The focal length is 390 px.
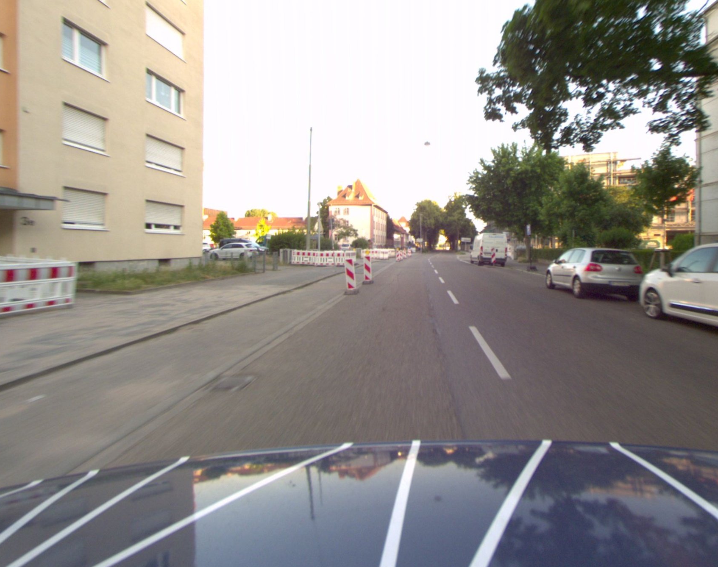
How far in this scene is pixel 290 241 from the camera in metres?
32.0

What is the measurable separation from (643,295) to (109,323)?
1131 cm

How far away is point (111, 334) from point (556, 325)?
8.47 metres

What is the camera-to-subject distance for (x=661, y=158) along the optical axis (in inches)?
515

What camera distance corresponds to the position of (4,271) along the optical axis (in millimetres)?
10704

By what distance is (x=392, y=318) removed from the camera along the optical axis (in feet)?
30.2

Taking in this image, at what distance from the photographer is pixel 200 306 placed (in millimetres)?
11040

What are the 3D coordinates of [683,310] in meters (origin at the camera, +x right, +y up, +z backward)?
(5.86, -0.52, -6.18)

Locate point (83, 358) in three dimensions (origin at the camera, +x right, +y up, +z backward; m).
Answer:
(-3.91, -1.04, -6.47)

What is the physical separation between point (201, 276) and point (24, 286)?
8699mm

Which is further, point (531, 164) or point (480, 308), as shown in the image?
point (531, 164)

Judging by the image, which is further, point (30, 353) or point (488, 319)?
point (488, 319)

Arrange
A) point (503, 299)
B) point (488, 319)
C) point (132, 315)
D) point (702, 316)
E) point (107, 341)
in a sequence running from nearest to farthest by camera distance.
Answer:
point (702, 316)
point (107, 341)
point (488, 319)
point (132, 315)
point (503, 299)

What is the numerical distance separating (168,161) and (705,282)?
2012 cm

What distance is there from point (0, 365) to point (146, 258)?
1229cm

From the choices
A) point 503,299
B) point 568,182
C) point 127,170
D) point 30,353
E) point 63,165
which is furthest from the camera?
point 568,182

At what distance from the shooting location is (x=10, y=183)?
41.6 feet

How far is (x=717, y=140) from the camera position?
62.8ft

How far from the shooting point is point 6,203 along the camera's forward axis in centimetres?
1138

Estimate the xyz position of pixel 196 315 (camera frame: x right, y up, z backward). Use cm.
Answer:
(-361, -70, -975)

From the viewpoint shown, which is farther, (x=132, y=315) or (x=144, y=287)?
(x=144, y=287)

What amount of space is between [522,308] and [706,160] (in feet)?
71.5

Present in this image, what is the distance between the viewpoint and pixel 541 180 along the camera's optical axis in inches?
1180
